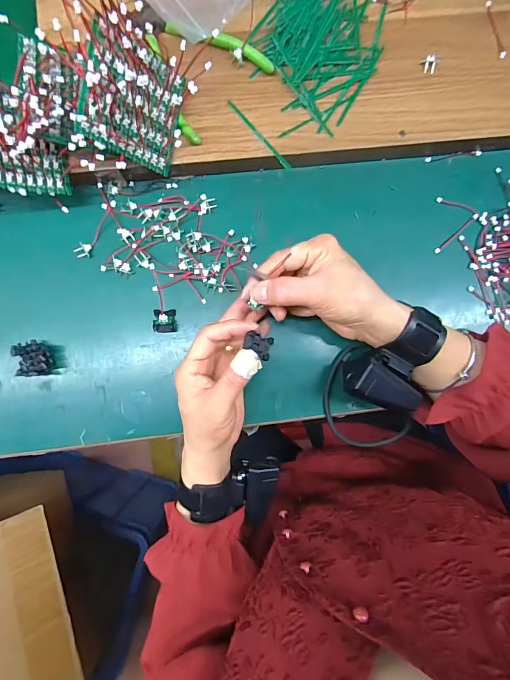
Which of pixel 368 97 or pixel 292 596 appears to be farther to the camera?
pixel 368 97

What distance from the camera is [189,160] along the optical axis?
345mm

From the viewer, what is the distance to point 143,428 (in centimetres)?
35.8

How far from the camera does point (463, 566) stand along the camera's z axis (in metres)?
0.219

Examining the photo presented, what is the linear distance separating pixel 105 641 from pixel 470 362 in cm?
85.2

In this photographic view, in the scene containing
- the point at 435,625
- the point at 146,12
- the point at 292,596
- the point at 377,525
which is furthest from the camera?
the point at 146,12

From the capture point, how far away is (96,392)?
1.173ft

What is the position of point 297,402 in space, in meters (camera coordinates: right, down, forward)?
(0.042, 0.063, 0.363)

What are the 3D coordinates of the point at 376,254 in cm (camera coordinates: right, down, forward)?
(12.5, -8.7, 37.2)

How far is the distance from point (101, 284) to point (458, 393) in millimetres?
348

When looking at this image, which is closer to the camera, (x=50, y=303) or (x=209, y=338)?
(x=209, y=338)

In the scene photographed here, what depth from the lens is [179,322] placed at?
368 millimetres

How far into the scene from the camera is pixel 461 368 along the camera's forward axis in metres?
0.303

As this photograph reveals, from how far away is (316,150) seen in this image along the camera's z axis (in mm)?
347

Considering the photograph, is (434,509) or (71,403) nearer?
(434,509)

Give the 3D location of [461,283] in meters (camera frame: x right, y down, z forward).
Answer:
(0.213, -0.058, 0.371)

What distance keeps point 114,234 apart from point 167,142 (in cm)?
10.0

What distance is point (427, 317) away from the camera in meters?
0.295

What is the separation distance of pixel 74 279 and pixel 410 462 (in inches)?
17.34

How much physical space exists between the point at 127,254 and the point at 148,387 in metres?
0.133

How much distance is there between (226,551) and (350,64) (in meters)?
0.473

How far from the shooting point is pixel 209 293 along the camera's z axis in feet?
1.204

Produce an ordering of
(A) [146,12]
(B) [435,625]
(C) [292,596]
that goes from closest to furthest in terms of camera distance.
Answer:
(B) [435,625] < (C) [292,596] < (A) [146,12]
